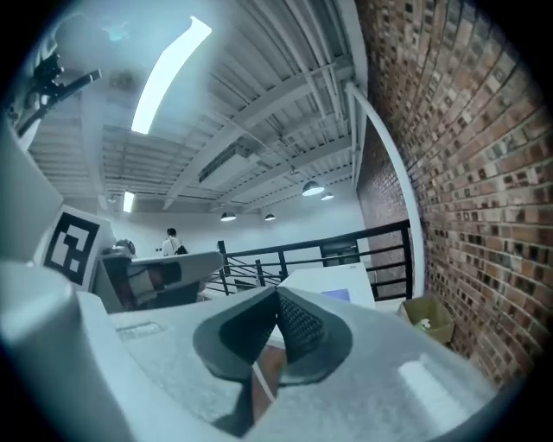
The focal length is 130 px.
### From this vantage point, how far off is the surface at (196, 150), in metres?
Looks like 2.101 m.

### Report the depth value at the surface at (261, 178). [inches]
The depth is 147.2 in.

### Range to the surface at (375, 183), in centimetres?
219.2 cm, roughly.

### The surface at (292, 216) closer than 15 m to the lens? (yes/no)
yes

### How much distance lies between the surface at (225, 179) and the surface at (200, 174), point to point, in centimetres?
70.9 cm

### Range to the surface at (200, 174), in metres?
Maybe 2.874 m.

